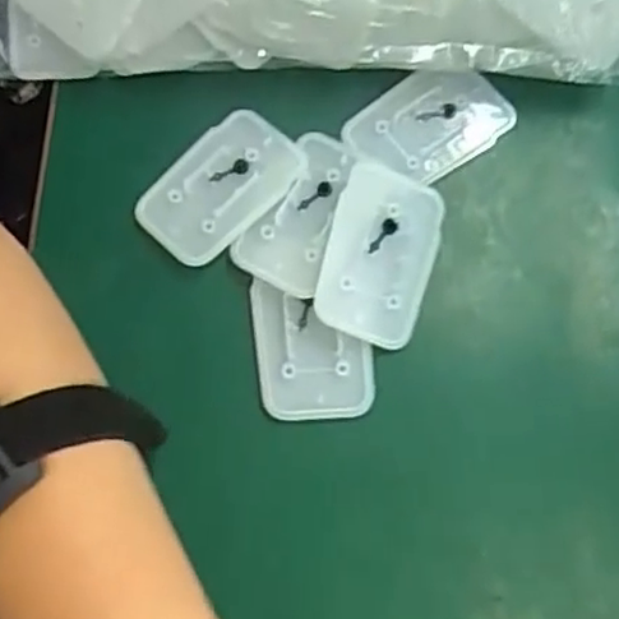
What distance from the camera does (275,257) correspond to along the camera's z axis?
33.9 centimetres

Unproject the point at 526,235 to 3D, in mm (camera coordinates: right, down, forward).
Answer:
(88, -31, 353)

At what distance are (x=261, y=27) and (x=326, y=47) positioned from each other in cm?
2.9

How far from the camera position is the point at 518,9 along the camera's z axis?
1.079ft

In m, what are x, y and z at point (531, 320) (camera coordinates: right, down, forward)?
(0.086, 0.003, 0.344)

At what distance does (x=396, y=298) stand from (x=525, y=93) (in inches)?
4.16

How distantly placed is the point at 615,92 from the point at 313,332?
16.0 cm

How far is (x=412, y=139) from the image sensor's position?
0.36m

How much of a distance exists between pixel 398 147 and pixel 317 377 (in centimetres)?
10.3

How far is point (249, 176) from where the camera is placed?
34.7 centimetres

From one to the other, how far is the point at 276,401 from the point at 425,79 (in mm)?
149

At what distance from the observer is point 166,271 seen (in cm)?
34.1

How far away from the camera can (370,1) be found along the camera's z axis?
1.075 ft

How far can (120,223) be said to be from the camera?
13.51 inches

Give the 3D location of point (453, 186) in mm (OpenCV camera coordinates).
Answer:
(60, -52, 356)

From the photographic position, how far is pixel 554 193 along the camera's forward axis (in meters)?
0.36

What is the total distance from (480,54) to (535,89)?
1.18 inches

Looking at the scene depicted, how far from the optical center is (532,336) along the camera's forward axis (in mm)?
343
